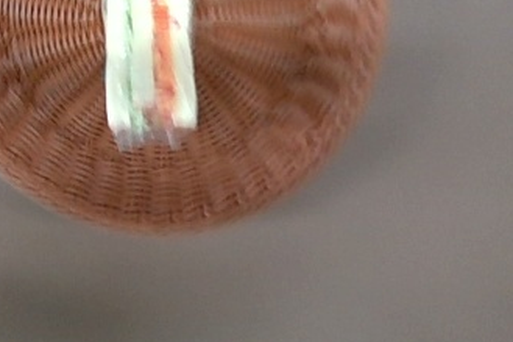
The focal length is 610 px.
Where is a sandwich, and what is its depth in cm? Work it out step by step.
Pixel: (150, 24)
Opposite edges: (105, 29), (193, 26)
Size in the image = sqrt((193 - 105)^2 + (29 - 26)^2) = 88 px
Physical size: about 5.0 cm
Depth = focal length * physical size / size in the image = 610 * 5.0 / 88 = 34.7 cm
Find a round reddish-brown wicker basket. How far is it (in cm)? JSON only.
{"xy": [298, 100], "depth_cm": 42.8}
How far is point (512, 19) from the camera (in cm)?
42.2
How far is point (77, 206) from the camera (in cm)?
42.9
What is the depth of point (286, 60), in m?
0.431
